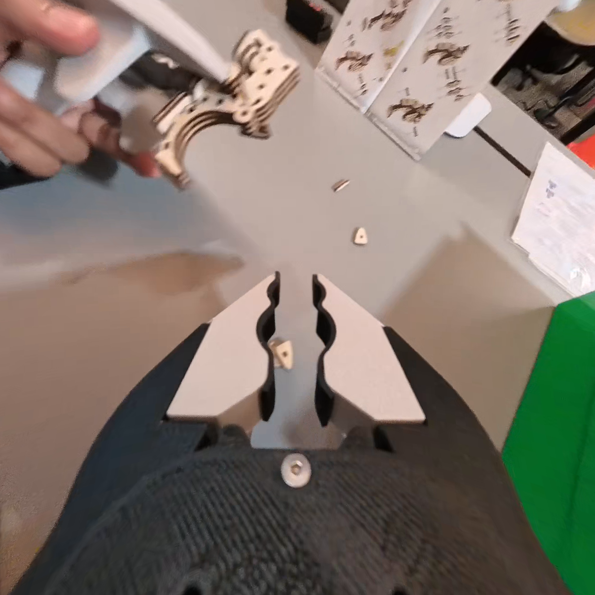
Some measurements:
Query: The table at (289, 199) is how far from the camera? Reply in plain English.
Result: Approximately 22.8 cm.
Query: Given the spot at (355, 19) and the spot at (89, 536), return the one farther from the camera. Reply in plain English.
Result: That's the spot at (355, 19).
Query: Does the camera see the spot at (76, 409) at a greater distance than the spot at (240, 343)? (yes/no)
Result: yes
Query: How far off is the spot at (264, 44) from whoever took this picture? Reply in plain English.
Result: Roughly 12.8 cm from the viewpoint.
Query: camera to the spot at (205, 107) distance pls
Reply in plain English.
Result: I'd estimate 12.6 cm.
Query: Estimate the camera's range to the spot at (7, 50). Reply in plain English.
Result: The depth is 12.7 cm.
